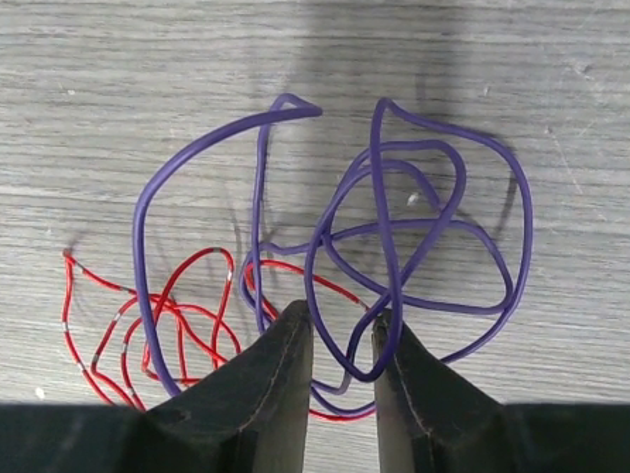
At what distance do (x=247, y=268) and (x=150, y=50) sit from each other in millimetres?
65

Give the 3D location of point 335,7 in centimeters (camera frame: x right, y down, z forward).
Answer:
(0.5, -5.0, 12.2)

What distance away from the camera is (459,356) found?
16.2cm

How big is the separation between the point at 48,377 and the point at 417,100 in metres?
0.177

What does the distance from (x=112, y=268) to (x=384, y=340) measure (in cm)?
10.2

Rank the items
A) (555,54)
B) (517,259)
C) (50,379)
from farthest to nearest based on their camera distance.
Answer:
(50,379) > (517,259) > (555,54)

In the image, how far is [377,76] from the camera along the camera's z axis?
12.7 centimetres

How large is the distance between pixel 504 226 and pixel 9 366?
19.2 cm

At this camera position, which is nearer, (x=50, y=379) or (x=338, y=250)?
(x=338, y=250)

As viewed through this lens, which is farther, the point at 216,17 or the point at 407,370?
the point at 216,17

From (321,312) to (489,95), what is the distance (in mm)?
79

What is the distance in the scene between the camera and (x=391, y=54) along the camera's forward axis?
124mm

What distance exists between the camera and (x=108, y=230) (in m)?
0.171

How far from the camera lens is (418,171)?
13.7 centimetres

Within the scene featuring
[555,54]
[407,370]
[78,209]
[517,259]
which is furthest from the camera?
[78,209]

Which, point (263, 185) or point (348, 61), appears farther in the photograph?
point (263, 185)

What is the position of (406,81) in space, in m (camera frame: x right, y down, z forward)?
(0.021, -0.036, 0.126)

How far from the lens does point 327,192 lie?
0.146m

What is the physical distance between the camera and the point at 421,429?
6.5 cm

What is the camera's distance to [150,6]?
132mm

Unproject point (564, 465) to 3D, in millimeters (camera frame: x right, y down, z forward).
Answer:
(15, 14, 31)

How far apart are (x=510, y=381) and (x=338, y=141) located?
0.091 m

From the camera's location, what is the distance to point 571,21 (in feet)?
0.366
